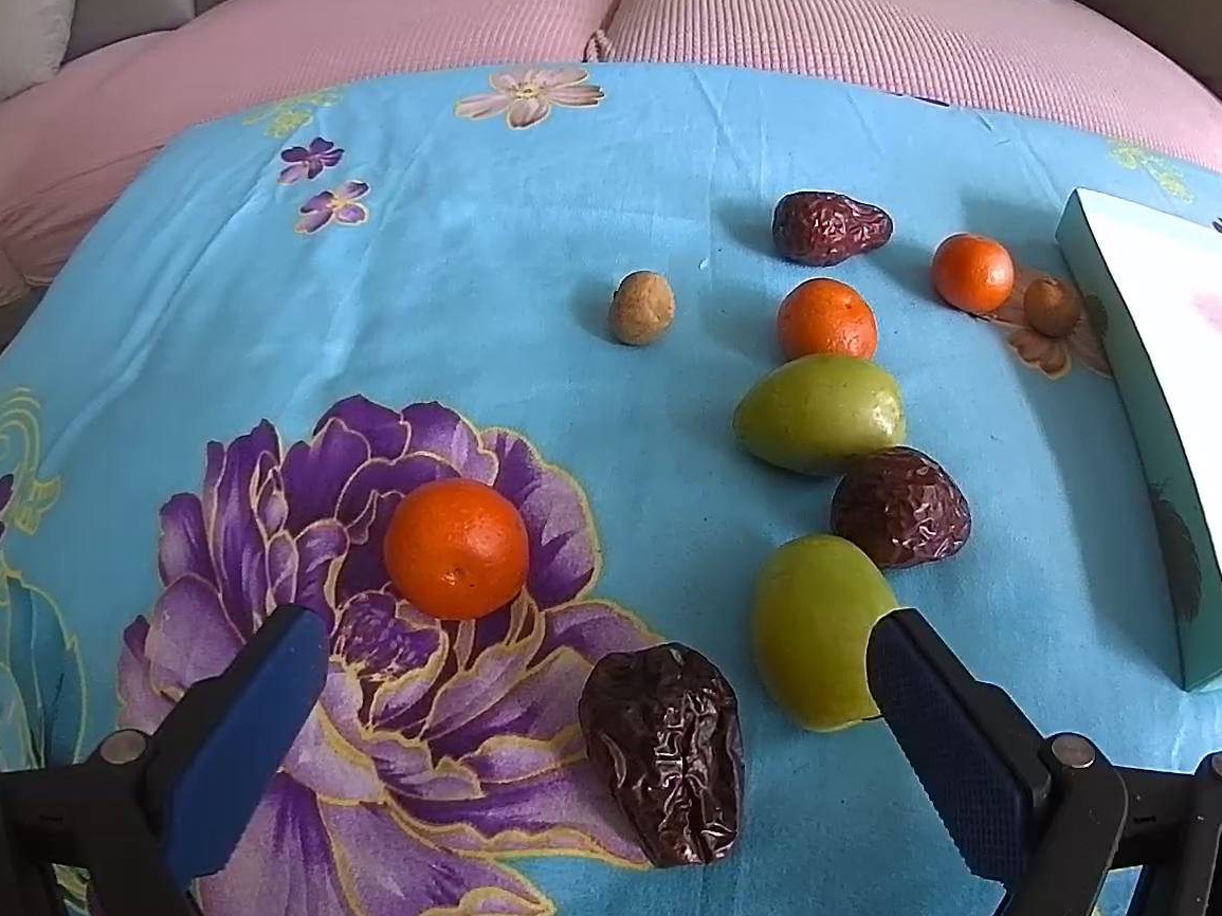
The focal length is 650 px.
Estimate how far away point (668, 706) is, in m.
0.134
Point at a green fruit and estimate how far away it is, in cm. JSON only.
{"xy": [817, 631], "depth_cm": 13.9}
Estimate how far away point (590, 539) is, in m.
0.186
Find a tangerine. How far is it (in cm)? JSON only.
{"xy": [457, 549], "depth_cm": 16.1}
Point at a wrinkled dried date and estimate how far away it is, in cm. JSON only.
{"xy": [667, 753], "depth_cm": 12.9}
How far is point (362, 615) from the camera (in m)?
0.175
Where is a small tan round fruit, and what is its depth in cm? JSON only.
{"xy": [642, 306], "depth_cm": 22.5}
